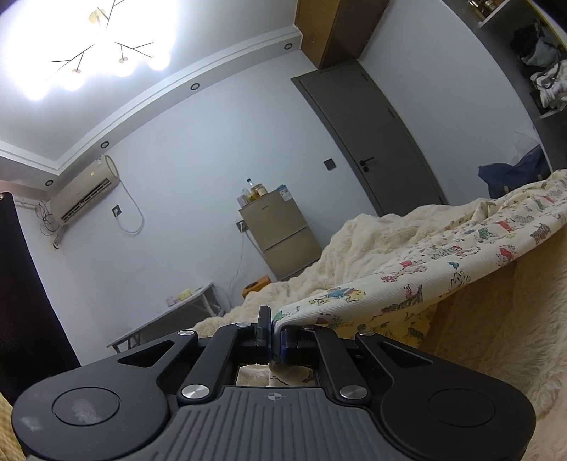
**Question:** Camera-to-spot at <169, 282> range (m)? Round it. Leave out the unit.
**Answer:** 2.3

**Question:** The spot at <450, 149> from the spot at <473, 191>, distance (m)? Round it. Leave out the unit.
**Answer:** 0.4

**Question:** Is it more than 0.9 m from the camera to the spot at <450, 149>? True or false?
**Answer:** True.

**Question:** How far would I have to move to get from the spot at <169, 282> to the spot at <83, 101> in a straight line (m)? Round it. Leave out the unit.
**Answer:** 1.9

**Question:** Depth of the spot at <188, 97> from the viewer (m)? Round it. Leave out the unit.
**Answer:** 2.3

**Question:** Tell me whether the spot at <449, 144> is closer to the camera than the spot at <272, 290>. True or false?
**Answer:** False.

